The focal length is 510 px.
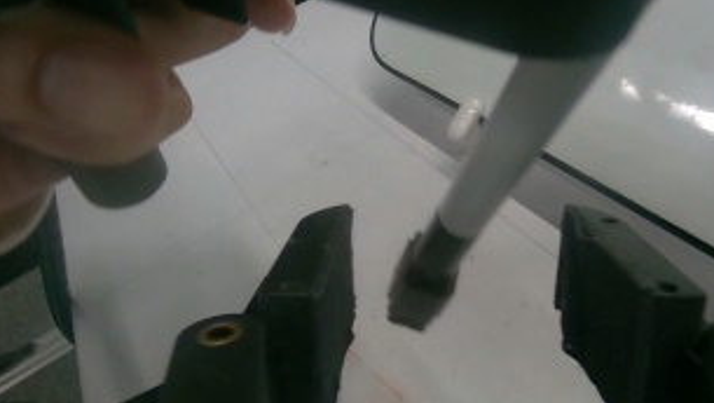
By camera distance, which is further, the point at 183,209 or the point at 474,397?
the point at 183,209

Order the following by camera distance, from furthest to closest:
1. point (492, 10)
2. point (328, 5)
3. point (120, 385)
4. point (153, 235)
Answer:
1. point (328, 5)
2. point (153, 235)
3. point (120, 385)
4. point (492, 10)

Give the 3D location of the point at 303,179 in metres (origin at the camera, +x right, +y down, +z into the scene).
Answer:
(-0.031, -0.013, 0.306)

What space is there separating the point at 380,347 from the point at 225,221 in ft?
0.44

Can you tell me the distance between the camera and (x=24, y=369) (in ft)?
3.57

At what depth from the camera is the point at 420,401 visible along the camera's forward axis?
18.6cm

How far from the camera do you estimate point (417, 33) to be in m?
0.29

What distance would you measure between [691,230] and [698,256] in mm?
34

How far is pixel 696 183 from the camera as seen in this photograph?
162mm

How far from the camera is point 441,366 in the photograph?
19.3 centimetres

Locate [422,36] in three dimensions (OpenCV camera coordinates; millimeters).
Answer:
(37, -93, 286)

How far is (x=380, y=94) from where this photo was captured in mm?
346

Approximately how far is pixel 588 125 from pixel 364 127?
156 millimetres

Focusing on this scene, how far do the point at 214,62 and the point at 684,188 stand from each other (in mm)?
394

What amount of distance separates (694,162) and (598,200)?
0.205ft

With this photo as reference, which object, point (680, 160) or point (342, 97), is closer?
point (680, 160)

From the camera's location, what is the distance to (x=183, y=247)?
294 millimetres

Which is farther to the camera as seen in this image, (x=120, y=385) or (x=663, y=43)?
(x=120, y=385)

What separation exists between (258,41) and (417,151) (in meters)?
0.24

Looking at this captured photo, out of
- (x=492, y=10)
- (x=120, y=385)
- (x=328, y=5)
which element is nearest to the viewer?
(x=492, y=10)

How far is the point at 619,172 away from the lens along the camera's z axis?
18.4cm

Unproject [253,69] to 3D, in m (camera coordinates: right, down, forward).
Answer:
(-0.082, -0.108, 0.429)

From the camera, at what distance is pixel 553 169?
0.25 metres
